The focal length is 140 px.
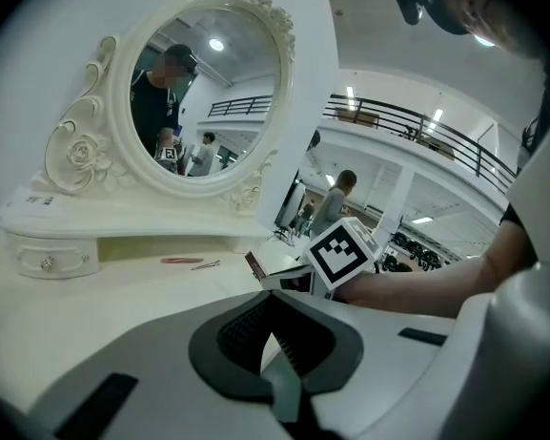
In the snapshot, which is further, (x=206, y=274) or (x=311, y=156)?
(x=311, y=156)

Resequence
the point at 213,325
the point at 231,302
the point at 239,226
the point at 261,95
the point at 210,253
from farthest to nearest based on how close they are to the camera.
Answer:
the point at 261,95 → the point at 239,226 → the point at 210,253 → the point at 231,302 → the point at 213,325

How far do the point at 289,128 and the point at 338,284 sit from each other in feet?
2.122

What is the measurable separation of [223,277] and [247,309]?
309mm

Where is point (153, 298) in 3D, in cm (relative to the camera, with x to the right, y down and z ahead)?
(-21.4, 13.9, 18.8)

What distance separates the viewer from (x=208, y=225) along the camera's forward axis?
378 mm

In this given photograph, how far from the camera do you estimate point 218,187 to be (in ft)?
1.433

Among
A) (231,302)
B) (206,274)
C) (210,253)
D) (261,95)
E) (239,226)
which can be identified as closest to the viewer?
(231,302)

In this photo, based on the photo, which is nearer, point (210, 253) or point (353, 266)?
point (353, 266)

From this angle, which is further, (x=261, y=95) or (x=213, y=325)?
(x=261, y=95)

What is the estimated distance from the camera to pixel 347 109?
2.525 meters

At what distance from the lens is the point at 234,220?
21.22 inches

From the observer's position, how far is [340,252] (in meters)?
0.162

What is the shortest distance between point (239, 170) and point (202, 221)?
0.221m

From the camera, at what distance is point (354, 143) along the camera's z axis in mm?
2327

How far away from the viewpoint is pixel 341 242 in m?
0.164

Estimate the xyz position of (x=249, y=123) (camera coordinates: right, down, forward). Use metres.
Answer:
(-0.702, -2.748, 3.639)

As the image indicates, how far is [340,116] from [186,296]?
373.2 cm

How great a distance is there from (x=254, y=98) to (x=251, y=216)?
16.132 ft

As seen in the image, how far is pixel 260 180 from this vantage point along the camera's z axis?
1.923 ft

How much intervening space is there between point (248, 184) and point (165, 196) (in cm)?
30.0

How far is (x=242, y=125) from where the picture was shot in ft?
12.236

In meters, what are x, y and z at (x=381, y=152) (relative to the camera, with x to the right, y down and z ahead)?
(1.863, -1.180, 2.087)
